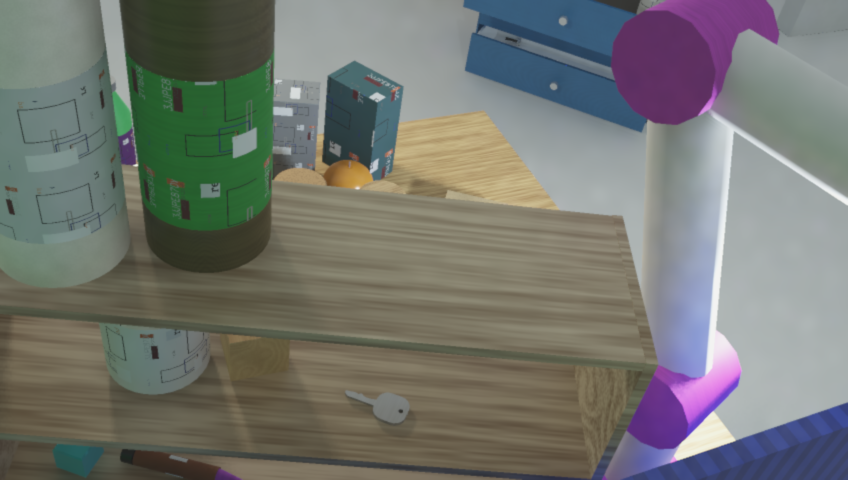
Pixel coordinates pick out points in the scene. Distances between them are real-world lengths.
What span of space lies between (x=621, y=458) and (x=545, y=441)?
296 millimetres

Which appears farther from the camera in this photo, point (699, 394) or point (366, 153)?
point (366, 153)

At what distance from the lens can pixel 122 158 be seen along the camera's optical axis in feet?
4.105

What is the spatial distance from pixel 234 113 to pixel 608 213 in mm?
2140

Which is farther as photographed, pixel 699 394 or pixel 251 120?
pixel 699 394

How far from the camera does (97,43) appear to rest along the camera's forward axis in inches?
19.51

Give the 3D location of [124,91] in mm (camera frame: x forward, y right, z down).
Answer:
(2683, -915, -454)

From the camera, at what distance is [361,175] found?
51.11 inches

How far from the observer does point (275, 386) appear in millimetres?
719

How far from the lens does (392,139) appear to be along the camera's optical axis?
53.77 inches

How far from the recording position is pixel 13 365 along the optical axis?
70.0 centimetres

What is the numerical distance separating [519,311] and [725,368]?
379 millimetres

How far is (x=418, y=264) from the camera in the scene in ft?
2.090

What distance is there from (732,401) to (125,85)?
1.965 metres

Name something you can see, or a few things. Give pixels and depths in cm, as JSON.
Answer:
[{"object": "key", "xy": [384, 407], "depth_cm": 71.4}, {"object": "box", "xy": [361, 118], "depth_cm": 130.8}]

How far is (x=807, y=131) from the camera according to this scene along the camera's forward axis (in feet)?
2.167

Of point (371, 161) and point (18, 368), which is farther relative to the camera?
point (371, 161)

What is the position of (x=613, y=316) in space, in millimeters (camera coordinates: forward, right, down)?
(624, 135, 54)
